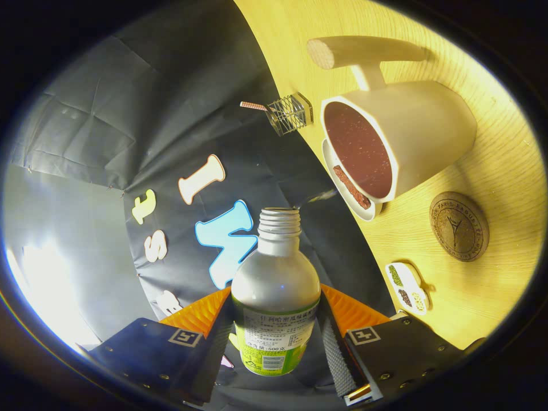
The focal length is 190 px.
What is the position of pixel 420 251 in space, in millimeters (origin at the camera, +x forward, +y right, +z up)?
(224, 235, -82)

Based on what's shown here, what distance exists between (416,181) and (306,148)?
2.134ft

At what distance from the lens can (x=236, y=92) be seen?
69.4 cm

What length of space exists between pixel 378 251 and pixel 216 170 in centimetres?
70.9

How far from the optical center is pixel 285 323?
0.09 m

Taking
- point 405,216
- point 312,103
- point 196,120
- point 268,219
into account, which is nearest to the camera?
point 268,219

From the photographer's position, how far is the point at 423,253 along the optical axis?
0.714 feet

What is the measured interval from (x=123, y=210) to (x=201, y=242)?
0.82 m

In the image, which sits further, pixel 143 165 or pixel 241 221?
pixel 143 165

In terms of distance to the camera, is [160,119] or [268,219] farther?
[160,119]

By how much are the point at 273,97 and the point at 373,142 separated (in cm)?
84.5

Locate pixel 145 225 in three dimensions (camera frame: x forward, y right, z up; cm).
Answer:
(87.4, -72.4, -12.2)

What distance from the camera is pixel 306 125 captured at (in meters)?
0.46

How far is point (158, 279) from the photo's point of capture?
0.77 meters

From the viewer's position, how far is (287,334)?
0.10m

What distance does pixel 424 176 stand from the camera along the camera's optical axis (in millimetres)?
78

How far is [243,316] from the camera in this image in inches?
4.03

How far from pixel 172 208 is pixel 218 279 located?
45.4cm

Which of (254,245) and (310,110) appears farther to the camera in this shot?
(254,245)

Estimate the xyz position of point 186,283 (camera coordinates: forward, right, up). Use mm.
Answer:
(709, -398, -401)

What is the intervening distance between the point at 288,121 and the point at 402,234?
427mm

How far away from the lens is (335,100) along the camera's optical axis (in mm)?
94

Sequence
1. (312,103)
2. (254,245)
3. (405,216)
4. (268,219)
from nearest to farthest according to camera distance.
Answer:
1. (268,219)
2. (405,216)
3. (312,103)
4. (254,245)
